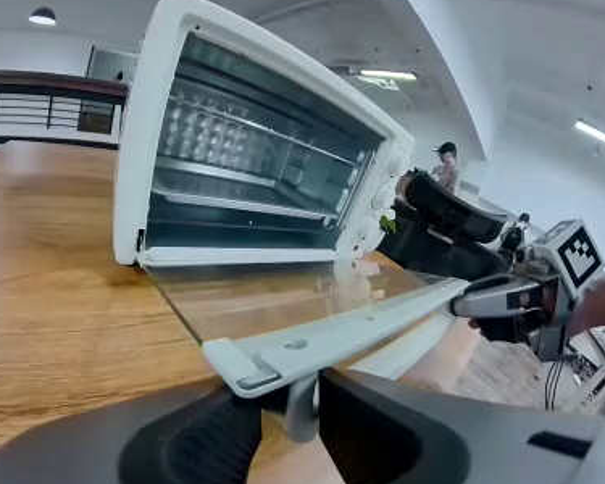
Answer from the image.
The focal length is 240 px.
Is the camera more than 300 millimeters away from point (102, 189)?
yes

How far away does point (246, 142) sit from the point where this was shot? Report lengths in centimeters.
48.3 centimeters

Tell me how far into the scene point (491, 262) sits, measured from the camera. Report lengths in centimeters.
74.0 centimeters

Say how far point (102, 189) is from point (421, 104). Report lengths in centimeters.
560.2 centimeters

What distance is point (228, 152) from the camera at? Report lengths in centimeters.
46.9 centimeters

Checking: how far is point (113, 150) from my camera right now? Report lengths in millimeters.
683 millimeters

